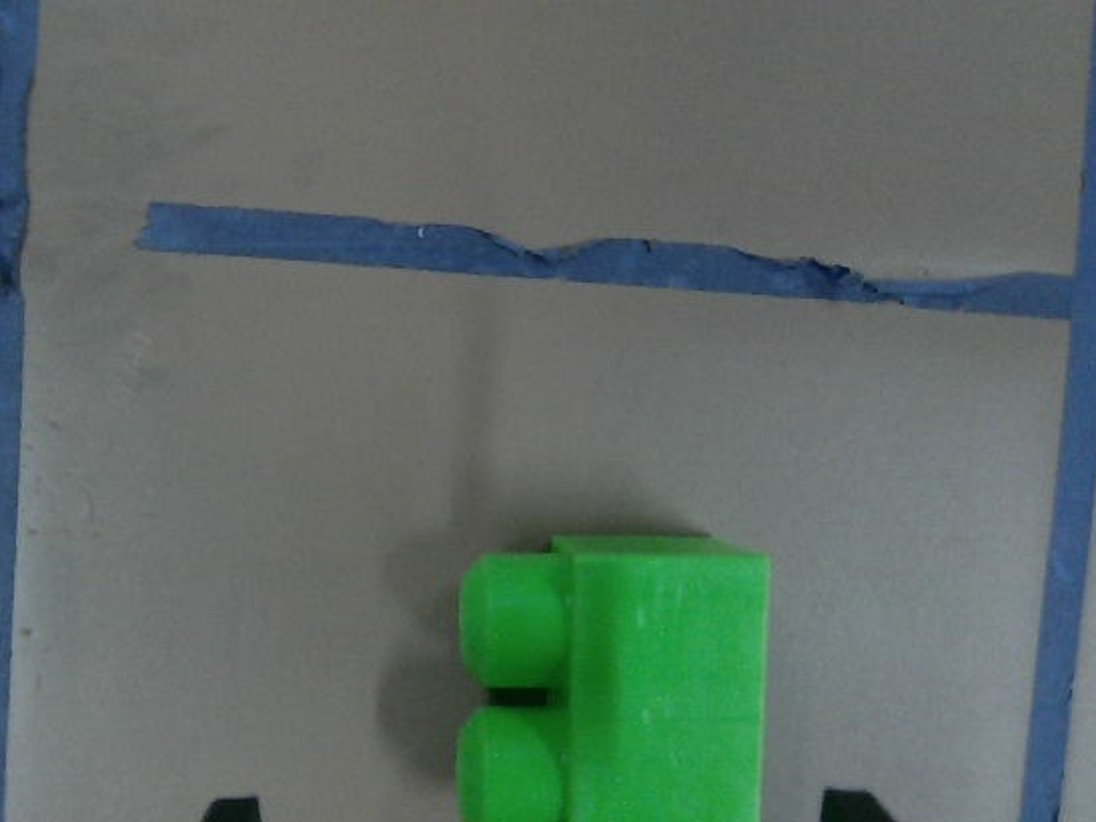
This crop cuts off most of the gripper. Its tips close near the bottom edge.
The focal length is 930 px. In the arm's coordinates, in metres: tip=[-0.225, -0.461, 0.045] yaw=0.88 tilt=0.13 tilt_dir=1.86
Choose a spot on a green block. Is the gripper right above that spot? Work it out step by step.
Green block: pixel (638, 632)
Going straight down, the gripper lands at: (523, 785)
Error right in the image ~ 0.022 m
Error up in the image ~ 0.028 m
Image right, in the arm's axes = (cos(yaw), sin(yaw)) = (cos(0.88), sin(0.88)) = (0.637, 0.771)
Image up, in the arm's axes = (-sin(yaw), cos(yaw)) = (-0.771, 0.637)
Move = error right * image right + error up * image up = 0.022 * (0.637, 0.771) + 0.028 * (-0.771, 0.637) = (-0.008, 0.035) m
Goal = tip + move = (-0.225, -0.461) + (-0.008, 0.035) = (-0.233, -0.426) m
Length of the move = sqrt((-0.008)**2 + 0.035**2) = 0.036 m
Lined up (within 0.02 m)? 0.036 >= 0.02, so no
